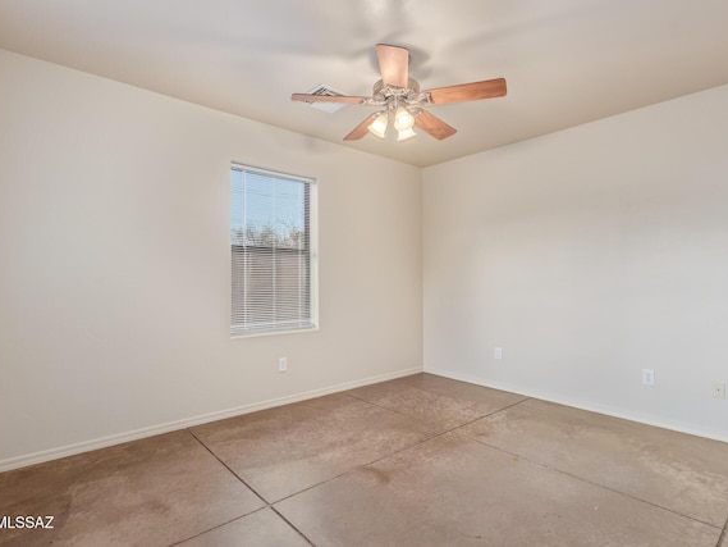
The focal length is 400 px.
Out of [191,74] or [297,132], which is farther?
[297,132]

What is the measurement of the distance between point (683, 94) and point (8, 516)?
4941 mm

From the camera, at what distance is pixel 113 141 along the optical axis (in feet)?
8.81

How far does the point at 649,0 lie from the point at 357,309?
10.4 feet

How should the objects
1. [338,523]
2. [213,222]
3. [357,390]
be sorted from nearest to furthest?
[338,523], [213,222], [357,390]

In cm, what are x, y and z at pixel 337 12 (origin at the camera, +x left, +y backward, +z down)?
(14, -203, -134)

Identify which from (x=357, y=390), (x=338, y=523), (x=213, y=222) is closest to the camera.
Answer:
(x=338, y=523)

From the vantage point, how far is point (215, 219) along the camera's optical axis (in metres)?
3.17

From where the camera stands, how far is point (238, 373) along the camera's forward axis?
10.8 ft

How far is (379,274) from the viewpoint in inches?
173

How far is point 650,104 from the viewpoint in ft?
10.4

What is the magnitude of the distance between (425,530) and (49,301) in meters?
2.55

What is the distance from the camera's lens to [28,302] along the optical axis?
2.38 metres

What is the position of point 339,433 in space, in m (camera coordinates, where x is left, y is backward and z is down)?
(0.18, -2.95, 1.19)

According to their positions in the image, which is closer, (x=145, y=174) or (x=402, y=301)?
(x=145, y=174)

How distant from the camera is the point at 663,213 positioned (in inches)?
124

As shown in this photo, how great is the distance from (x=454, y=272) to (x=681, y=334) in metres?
2.09

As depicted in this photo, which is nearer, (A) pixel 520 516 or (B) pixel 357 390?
(A) pixel 520 516

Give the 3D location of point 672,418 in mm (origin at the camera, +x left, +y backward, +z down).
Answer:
(-2363, -3114, 1110)

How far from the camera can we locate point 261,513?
1.95 metres

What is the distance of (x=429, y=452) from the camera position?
2637 millimetres

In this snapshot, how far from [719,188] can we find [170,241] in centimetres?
402

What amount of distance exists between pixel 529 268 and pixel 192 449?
3.32 meters
